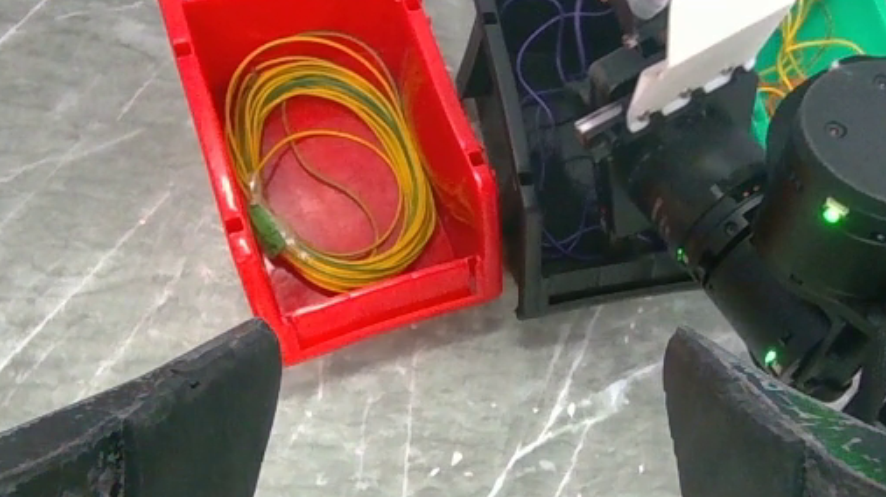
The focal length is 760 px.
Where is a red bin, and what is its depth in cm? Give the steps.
Pixel: (459, 196)
Edges: (211, 182), (460, 107)
Size in the image = √((460 - 211)² + (182 - 107)²) = 260 px
Physical size ≈ 11.9 cm
Depth = focal length × physical size / size in the image = 760 × 11.9 / 260 = 34.8 cm
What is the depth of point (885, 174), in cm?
21.2
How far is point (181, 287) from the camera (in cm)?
38.6
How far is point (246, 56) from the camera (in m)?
0.400
